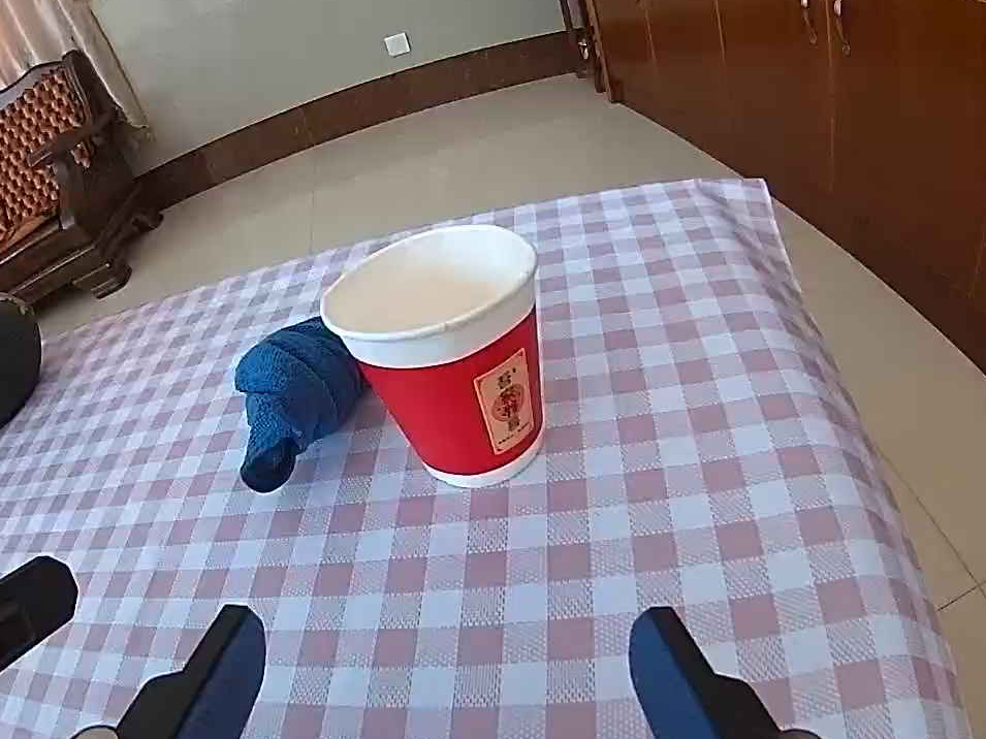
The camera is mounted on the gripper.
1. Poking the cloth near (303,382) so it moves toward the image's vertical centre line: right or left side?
Left
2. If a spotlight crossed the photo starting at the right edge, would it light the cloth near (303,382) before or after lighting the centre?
After
